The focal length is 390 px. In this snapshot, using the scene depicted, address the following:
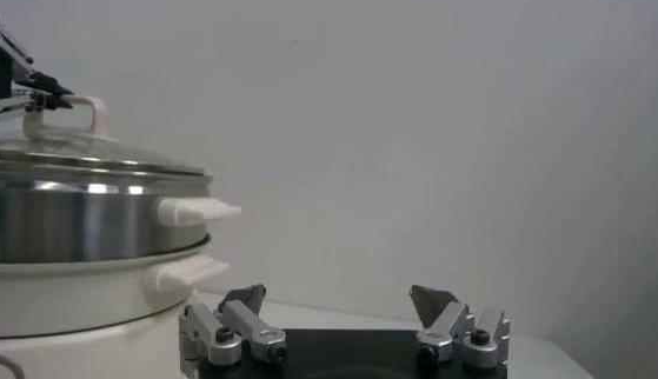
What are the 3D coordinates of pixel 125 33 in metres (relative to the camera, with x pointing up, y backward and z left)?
(0.295, -0.727, 0.386)

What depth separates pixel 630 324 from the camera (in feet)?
2.00

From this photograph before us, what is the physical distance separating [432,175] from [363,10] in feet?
1.00

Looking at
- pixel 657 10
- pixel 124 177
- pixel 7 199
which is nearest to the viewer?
pixel 7 199

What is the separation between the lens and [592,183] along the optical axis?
24.20 inches

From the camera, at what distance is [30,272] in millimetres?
275

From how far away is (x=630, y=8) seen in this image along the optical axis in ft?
1.99

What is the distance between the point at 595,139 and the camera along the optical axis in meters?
0.61

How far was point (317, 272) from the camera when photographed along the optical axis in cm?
67.6

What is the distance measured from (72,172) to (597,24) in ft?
2.41

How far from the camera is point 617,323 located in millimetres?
613

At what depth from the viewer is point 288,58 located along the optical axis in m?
0.68

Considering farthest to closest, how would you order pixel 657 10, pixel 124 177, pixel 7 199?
pixel 657 10
pixel 124 177
pixel 7 199

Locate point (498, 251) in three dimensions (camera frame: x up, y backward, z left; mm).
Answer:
(-102, -636, -279)

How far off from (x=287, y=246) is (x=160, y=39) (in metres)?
0.45

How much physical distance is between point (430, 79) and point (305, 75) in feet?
0.69

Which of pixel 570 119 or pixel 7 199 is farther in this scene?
pixel 570 119

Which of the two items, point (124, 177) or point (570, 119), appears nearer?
point (124, 177)

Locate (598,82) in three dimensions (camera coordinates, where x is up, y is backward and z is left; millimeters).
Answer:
(166, -613, -422)

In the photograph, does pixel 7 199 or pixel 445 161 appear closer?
pixel 7 199

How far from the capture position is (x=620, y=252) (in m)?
0.61

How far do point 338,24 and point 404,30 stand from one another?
113 millimetres

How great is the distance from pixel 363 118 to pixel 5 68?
477 millimetres
